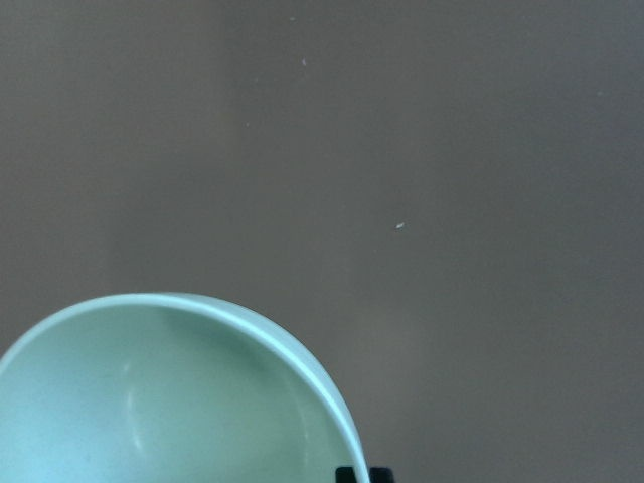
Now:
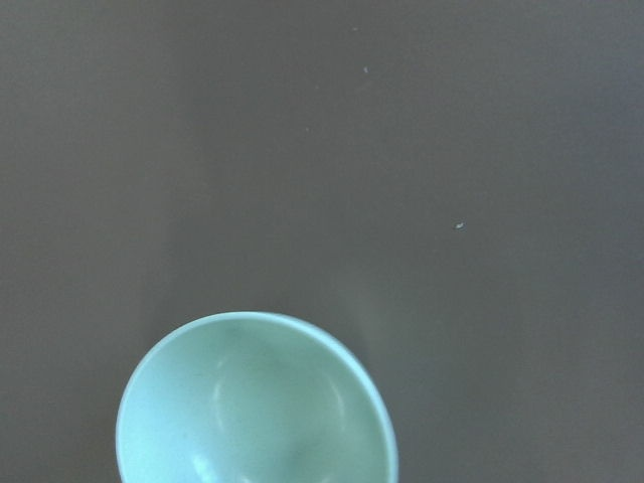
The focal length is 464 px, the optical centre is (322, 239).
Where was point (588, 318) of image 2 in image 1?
[525, 315]
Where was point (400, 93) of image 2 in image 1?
[342, 87]
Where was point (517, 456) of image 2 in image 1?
[458, 447]
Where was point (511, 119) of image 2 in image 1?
[451, 114]
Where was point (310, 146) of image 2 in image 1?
[256, 141]
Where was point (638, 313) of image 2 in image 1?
[574, 310]
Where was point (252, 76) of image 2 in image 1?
[198, 70]
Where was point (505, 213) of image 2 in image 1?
[445, 210]
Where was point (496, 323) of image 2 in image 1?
[437, 319]
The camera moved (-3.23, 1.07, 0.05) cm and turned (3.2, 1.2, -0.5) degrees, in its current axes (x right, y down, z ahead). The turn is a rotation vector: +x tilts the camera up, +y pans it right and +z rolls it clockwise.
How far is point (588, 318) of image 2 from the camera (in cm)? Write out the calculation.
Same point in image 1: (525, 315)
Lens distortion: small
With the camera's turn undone = (525, 315) rotated by (-3.2, -1.2, 0.5) degrees = (515, 343)
Disparity in x = 515 - 588 = -73 px
Pixels from centre = 515 - 322 = 193 px
Depth = (focal length · move right - pixels from centre · move ahead) / disparity = (464 · (-3.23) - 193 · 0.05) / (-73) = (-1498.72 - 9.65) / (-73) = -1508.37 / (-73) = 20.7 cm
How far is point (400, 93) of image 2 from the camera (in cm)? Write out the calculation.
Same point in image 1: (342, 87)
Lens distortion: small
With the camera's turn undone = (342, 87) rotated by (-3.2, -1.2, 0.5) degrees = (333, 115)
Disparity in x = 333 - 400 = -67 px
Pixels from centre = 333 - 322 = 11 px
Depth = (focal length · move right - pixels from centre · move ahead) / disparity = (464 · (-3.23) - 11 · 0.05) / (-67) = (-1498.72 - 0.55) / (-67) = -1499.27 / (-67) = 22.4 cm
